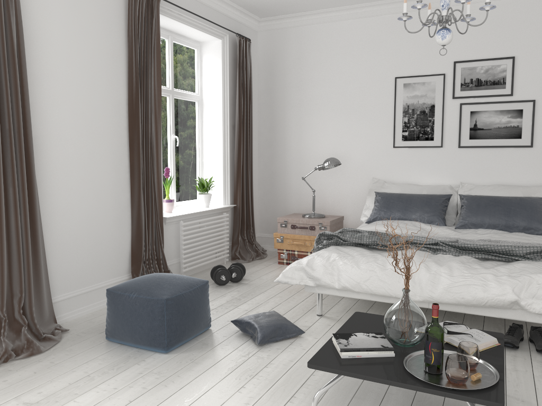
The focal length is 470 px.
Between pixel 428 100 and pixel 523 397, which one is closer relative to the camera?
pixel 523 397

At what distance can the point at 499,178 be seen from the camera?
505cm

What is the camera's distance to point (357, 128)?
18.6 feet

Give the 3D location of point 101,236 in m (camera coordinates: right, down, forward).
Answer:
(-1.40, 0.27, 3.89)

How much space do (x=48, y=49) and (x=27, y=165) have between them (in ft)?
2.89

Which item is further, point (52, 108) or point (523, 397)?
point (52, 108)

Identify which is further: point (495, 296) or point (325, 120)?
point (325, 120)

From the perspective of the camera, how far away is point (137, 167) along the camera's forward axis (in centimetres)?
413

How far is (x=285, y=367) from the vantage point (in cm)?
281

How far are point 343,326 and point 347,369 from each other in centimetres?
53

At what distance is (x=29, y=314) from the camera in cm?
310

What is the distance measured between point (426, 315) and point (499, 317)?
28.8 inches

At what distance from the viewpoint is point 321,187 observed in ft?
19.5

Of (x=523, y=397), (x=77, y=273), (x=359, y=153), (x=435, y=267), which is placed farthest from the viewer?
(x=359, y=153)

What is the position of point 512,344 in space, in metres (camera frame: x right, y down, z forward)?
(1.55, 0.91, 3.02)

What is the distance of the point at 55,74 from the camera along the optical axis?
3422 millimetres

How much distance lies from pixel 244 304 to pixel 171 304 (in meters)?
1.11

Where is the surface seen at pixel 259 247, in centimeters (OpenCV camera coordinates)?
(-15, 59, 617)

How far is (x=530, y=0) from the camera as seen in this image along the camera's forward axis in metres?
4.78

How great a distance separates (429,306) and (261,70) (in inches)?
158

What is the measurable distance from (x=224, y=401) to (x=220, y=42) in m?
4.22

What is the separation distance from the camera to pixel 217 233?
528 centimetres

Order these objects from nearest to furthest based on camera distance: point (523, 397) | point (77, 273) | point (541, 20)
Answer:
point (523, 397) < point (77, 273) < point (541, 20)
